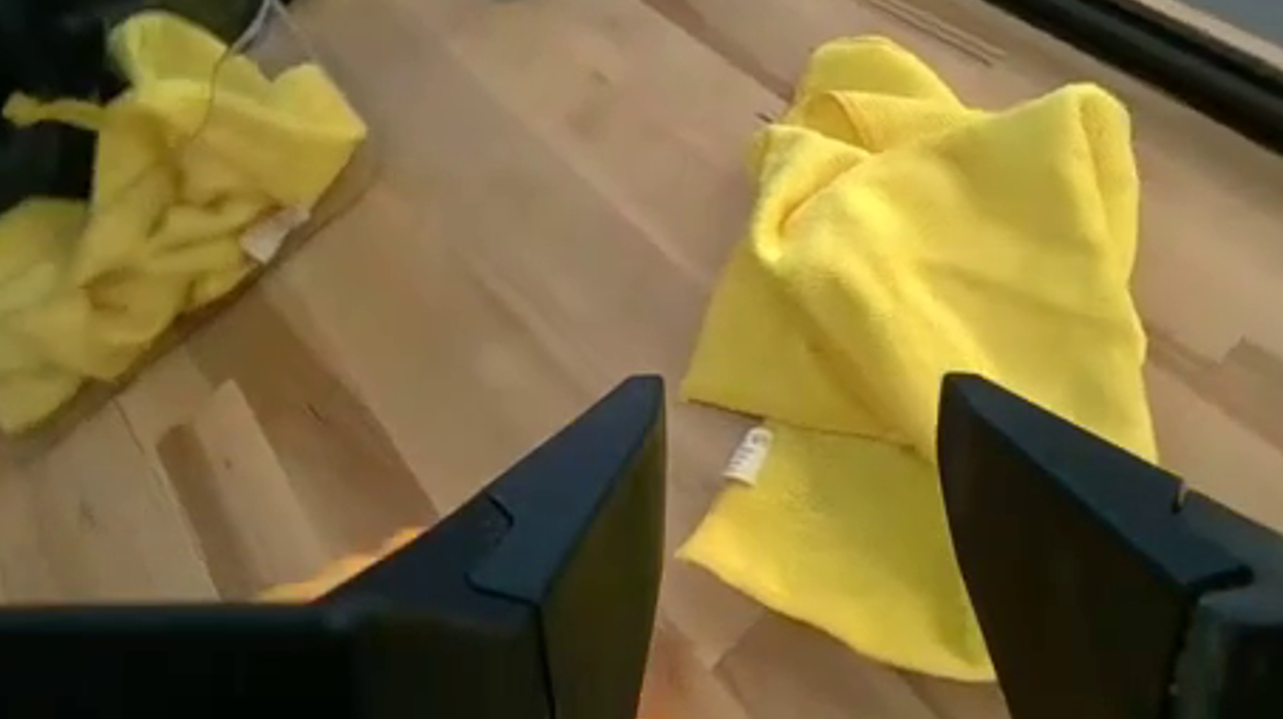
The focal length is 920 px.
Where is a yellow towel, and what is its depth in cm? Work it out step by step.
Pixel: (933, 253)
Edges: (853, 646), (1008, 111)
Size in pixels = sqrt((1008 - 853)^2 + (646 - 111)^2) = 557 px
Actual size ≈ 18.7 cm
Distance from the camera = focal length * actual size / size in pixels = 920 * 18.7 / 557 = 30.9 cm
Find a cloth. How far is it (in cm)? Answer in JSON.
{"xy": [230, 142], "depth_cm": 39.3}
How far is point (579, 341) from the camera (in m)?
0.381
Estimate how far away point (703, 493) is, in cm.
33.3
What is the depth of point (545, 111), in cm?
45.5
